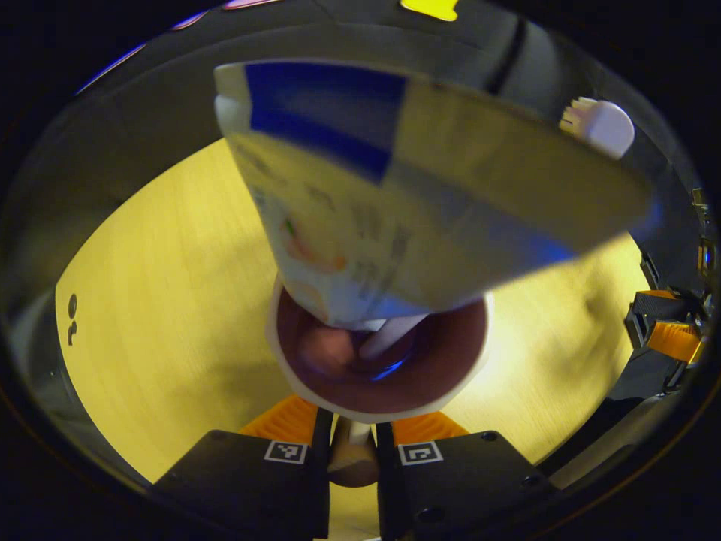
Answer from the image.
<question>The point at <279, 385> vs the point at <254, 300>: is the first one farther from the camera?</question>
<answer>No.</answer>
<question>Which lies at a shorter distance from the camera: the point at <515, 339> or the point at <160, 194>?</question>
<answer>The point at <515, 339> is closer.</answer>
<question>For this photo, is the point at <358, 459> or the point at <210, 423> closer to the camera?</question>
<answer>The point at <358, 459> is nearer.</answer>
<question>Give me the direct distance from the point at <246, 328> to the point at <210, 423>.</question>
<answer>0.133 m or so.</answer>
